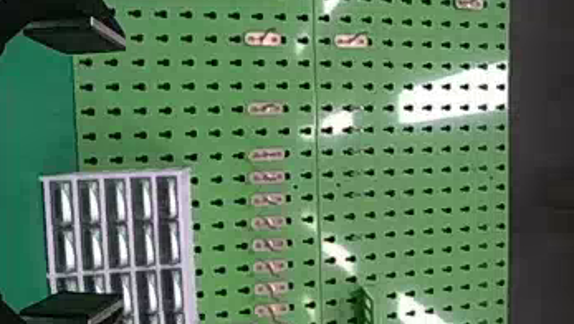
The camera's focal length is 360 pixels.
Tell me the distance from the camera to the spot at pixel (386, 124). In inches, please. Digits only.
32.6
How far is the spot at pixel (564, 298) to the spot at pixel (293, 25)? In inches, please. Digits only.
42.5
Guess how far the spot at pixel (176, 194) is from the lens. In inches, please. Digits only.
23.9
Say the depth of the spot at pixel (564, 298). In inches, please. Digits only.
39.8
Q: distance between the spot at pixel (176, 194) and the spot at pixel (126, 313)? In inches, please. Digits only.
8.6
